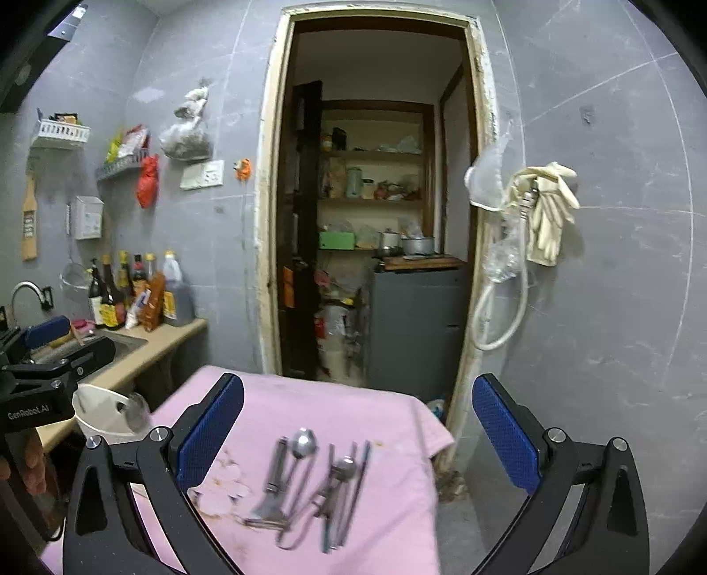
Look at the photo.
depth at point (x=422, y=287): 1168 millimeters
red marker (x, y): Red marker not visible
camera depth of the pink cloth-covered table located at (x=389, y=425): 429 millimeters
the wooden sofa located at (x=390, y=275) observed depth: Not in view
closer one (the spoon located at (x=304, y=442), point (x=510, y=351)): The spoon located at (x=304, y=442)
